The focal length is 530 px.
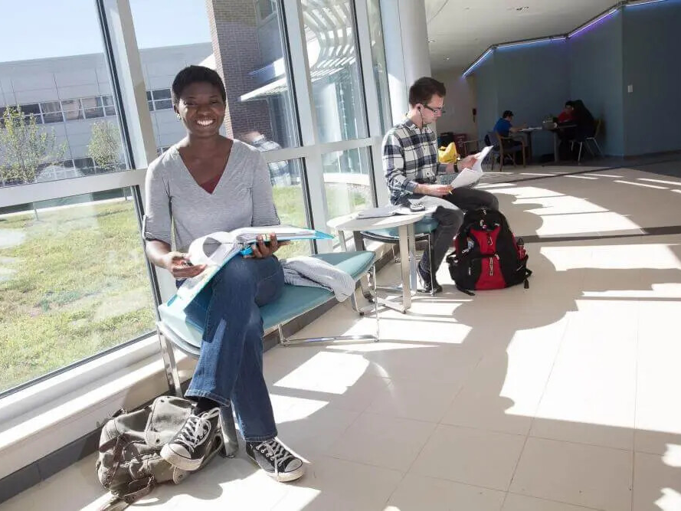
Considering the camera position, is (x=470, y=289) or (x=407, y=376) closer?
(x=407, y=376)

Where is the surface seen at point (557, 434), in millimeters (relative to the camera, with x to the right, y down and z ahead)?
(724, 597, 1804)

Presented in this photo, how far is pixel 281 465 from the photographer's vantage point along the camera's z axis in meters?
1.72

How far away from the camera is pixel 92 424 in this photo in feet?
6.62

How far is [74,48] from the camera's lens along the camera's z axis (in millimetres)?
2210

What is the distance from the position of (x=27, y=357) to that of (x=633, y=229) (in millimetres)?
4575

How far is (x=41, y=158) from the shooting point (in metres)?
2.09

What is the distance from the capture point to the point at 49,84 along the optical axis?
2140 mm

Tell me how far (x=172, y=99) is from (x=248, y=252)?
30.0 inches

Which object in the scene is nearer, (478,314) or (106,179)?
(106,179)

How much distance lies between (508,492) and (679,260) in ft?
9.31

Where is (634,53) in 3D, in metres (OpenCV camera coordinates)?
(5.49, -3.78, 10.12)

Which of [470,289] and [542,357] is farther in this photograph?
[470,289]

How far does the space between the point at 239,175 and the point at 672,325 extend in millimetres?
2149

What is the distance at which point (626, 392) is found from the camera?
6.64 ft

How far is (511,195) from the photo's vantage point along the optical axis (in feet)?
24.8

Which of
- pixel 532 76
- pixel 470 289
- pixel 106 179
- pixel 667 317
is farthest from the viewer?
pixel 532 76

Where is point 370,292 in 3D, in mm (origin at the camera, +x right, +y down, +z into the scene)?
(191, 237, 3441)

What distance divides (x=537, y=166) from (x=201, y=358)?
1128cm

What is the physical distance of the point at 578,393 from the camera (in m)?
2.06

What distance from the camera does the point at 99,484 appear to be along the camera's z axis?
72.1 inches

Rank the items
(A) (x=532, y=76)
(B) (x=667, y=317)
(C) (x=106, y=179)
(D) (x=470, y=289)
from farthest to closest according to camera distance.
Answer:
(A) (x=532, y=76)
(D) (x=470, y=289)
(B) (x=667, y=317)
(C) (x=106, y=179)

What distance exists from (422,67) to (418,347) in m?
3.15
